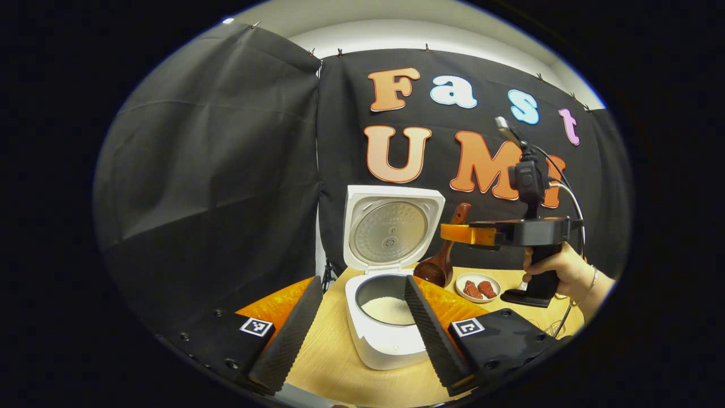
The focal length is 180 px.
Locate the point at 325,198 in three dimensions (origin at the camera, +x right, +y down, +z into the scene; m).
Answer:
(-0.216, -0.049, 1.024)

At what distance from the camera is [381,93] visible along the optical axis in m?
0.775

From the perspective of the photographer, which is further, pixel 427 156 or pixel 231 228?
pixel 427 156

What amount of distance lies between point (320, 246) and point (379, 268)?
30.24 inches

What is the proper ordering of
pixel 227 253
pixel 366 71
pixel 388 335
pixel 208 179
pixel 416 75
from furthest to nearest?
1. pixel 366 71
2. pixel 416 75
3. pixel 227 253
4. pixel 208 179
5. pixel 388 335

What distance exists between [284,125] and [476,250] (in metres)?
1.156

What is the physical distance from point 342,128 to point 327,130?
0.088 metres

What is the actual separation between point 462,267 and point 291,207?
0.895 meters

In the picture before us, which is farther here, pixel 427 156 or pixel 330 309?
pixel 427 156

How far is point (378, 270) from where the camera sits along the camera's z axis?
0.463 m

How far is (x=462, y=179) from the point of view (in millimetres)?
733

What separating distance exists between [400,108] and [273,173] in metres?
0.692

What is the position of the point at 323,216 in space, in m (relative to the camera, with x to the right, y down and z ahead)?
(-0.236, 0.072, 1.052)

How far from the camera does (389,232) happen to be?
1.370 ft

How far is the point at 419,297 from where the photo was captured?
0.355 feet

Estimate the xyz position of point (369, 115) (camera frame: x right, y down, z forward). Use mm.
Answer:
(32, -533, 836)

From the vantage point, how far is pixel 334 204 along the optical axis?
1.020m

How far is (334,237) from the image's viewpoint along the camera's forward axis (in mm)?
1068

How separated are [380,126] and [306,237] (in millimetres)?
776

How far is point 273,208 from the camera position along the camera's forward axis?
0.730m

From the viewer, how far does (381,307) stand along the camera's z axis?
0.445 meters

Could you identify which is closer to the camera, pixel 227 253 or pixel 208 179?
pixel 208 179

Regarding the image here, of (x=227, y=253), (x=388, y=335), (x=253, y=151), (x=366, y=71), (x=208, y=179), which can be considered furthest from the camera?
(x=366, y=71)
